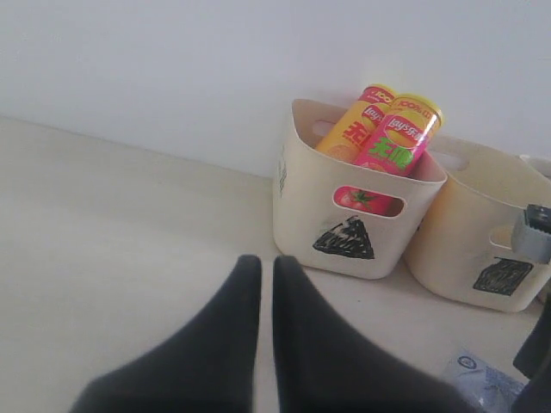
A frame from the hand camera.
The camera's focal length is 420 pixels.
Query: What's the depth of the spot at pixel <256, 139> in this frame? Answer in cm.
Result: 65.8
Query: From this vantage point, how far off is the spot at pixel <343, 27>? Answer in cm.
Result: 57.8
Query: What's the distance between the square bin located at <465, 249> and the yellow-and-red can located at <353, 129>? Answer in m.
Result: 0.203
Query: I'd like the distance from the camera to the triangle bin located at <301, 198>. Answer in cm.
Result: 45.9
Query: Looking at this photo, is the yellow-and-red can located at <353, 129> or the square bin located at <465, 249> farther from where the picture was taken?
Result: yellow-and-red can
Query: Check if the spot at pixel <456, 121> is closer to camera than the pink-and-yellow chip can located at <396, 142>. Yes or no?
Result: No.
